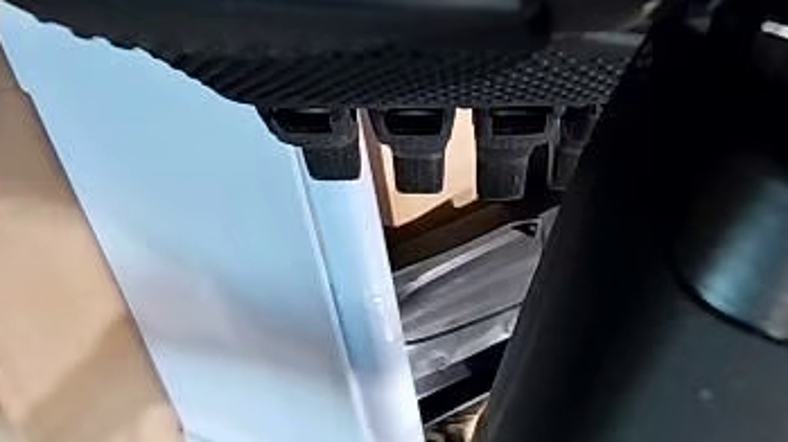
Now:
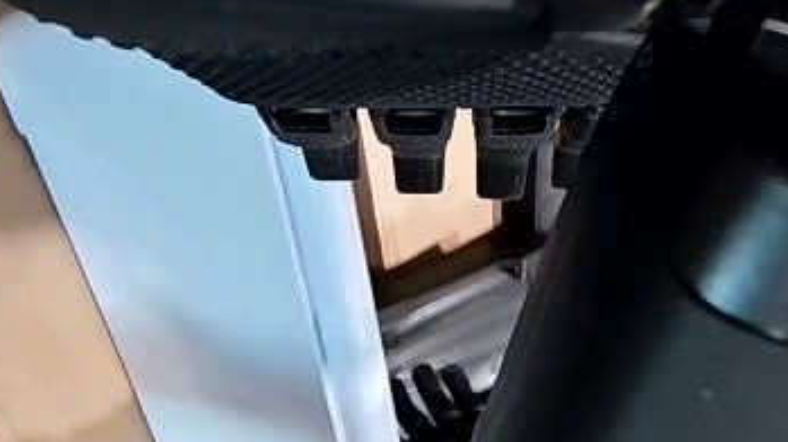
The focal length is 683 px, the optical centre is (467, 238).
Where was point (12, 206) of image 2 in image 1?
[14, 160]
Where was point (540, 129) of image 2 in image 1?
on the gripper
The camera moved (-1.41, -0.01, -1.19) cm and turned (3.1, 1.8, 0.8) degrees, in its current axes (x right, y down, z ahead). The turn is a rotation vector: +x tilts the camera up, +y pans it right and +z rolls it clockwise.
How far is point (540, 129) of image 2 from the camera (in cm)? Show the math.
Match in image 1: it moves with the camera, so can't triangulate
Depth ~ 13.5 cm
